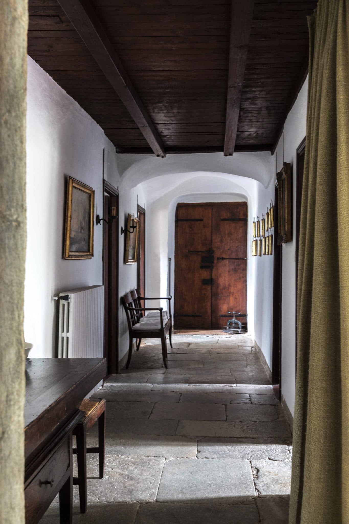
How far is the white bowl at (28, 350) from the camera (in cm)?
206.2
